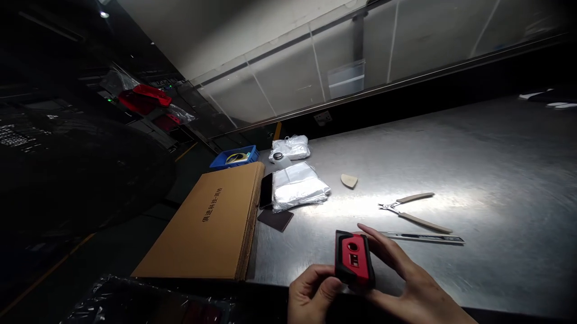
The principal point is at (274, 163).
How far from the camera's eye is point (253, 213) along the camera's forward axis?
0.463 metres

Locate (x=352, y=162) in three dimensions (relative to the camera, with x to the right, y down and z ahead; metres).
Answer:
(0.284, -0.005, 0.519)

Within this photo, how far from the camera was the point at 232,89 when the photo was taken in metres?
0.601

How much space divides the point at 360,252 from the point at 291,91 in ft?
2.171

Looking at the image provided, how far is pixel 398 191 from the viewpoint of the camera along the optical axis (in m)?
0.383

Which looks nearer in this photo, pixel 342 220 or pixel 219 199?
pixel 342 220

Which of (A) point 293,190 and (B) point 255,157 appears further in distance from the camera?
(B) point 255,157

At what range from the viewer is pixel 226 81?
22.65 inches

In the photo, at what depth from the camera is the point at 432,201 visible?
343mm

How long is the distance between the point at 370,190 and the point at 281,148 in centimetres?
40.9

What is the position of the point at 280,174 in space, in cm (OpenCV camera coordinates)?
(2.5, 5.6, 55.1)

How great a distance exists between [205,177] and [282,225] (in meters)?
0.484

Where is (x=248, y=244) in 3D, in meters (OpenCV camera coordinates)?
(-0.071, 0.297, 0.394)

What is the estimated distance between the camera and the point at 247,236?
402mm

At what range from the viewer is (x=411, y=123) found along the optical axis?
595 mm

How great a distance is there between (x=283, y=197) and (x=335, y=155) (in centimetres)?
31.4

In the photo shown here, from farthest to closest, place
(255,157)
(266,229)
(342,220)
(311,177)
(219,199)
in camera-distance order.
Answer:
1. (255,157)
2. (219,199)
3. (311,177)
4. (266,229)
5. (342,220)

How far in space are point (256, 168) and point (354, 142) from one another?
449mm

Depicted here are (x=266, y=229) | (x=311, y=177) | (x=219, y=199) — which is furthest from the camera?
(x=219, y=199)

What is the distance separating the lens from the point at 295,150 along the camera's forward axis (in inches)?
24.58

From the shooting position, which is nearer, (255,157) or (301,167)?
(301,167)

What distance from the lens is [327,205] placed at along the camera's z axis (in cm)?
41.7

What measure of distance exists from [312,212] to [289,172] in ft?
0.659
